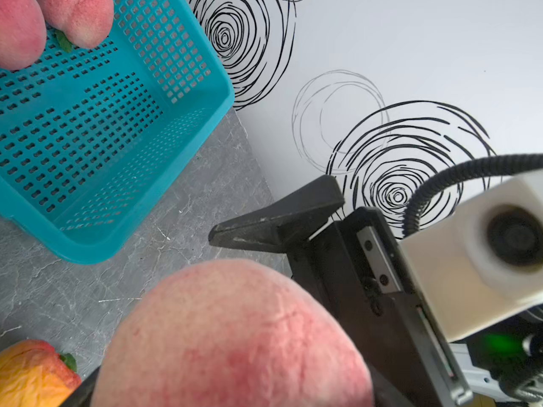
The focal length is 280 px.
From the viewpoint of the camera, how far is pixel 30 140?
0.258m

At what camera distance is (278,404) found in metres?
0.060

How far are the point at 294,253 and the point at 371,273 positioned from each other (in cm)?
5.2

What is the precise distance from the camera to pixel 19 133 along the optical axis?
0.823 ft

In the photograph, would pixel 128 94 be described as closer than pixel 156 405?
No

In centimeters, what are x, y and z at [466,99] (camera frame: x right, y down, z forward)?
(33.2, -16.8, 55.6)

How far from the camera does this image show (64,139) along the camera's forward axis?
0.948 feet

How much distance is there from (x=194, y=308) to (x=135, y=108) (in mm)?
397

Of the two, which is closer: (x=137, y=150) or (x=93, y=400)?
(x=93, y=400)

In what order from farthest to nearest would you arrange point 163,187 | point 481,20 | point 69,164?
point 481,20 > point 69,164 > point 163,187

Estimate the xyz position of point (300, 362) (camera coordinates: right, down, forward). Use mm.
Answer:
(6, 34, 66)

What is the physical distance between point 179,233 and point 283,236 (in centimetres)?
25.7

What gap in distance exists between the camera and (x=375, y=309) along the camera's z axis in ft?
0.523

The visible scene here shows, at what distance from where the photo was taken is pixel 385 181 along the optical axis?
2.121 feet

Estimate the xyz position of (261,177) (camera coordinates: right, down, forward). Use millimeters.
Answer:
(-27, -54, 656)

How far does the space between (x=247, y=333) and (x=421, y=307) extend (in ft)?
0.403

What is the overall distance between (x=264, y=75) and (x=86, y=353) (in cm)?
59.7

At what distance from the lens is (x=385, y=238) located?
0.574 feet

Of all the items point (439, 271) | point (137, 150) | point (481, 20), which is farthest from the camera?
point (481, 20)

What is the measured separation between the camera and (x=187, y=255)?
39.9cm

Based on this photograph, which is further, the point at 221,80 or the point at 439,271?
the point at 221,80

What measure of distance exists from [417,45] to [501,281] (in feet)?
1.780

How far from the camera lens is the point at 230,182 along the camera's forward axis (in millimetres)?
547
